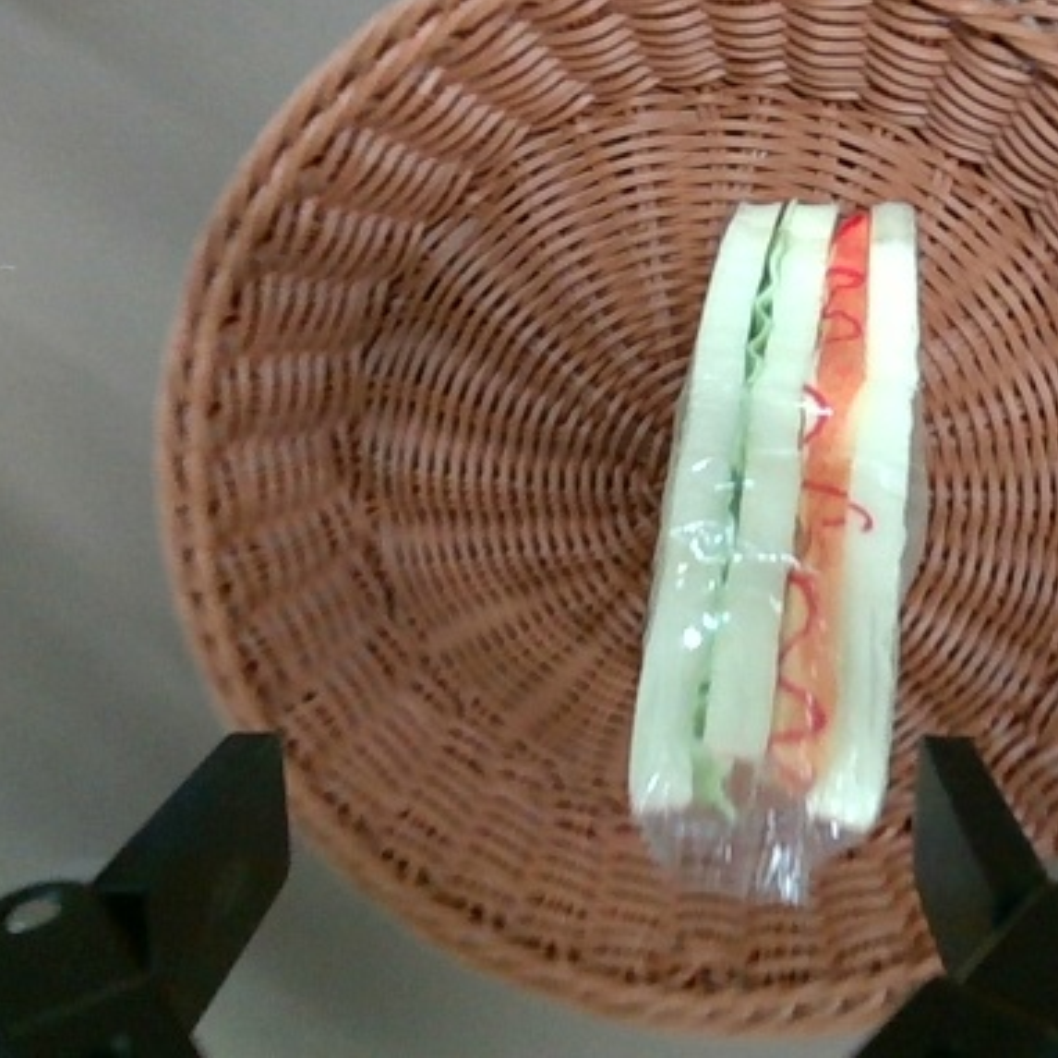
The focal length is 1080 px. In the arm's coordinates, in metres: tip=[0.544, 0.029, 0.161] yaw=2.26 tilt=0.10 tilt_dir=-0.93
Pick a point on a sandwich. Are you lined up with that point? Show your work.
Sandwich: pixel (790, 535)
Going straight down, the gripper lands at: (651, 629)
Gap right in the picture ≈ 0.028 m
Gap up in the picture ≈ 0.016 m
Picture right, in the arm's axes = (cos(yaw), sin(yaw)) = (cos(2.26), sin(2.26)) = (-0.636, 0.772)
Picture up, in the arm's axes = (-sin(yaw), cos(yaw)) = (-0.772, -0.636)
Move = gap right × picture right + gap up × picture up = 0.028 × (-0.636, 0.772) + 0.016 × (-0.772, -0.636) = (-0.030, 0.011) m
Goal = tip + move = (0.544, 0.029) + (-0.030, 0.011) = (0.514, 0.040) m
Distance to move = √((-0.030)² + 0.011²) = 0.032 m
Lined up (within 0.02 m)? 0.032 ≥ 0.02, so no
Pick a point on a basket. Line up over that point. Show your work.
Basket: pixel (405, 422)
Going straight down, the gripper lands at: (651, 629)
Gap right in the picture ≈ -0.084 m
Gap up in the picture ≈ 0.024 m
Picture right, in the arm's axes = (cos(yaw), sin(yaw)) = (cos(2.26), sin(2.26)) = (-0.636, 0.772)
Picture up, in the arm's axes = (-sin(yaw), cos(yaw)) = (-0.772, -0.636)
Move = gap right × picture right + gap up × picture up = -0.084 × (-0.636, 0.772) + 0.024 × (-0.772, -0.636) = (0.035, -0.080) m
Goal = tip + move = (0.544, 0.029) + (0.035, -0.080) = (0.579, -0.051) m
Distance to move = √(0.035² + (-0.080)²) = 0.087 m
Lined up before moving (within 0.02 m)? 0.087 ≥ 0.02, so no
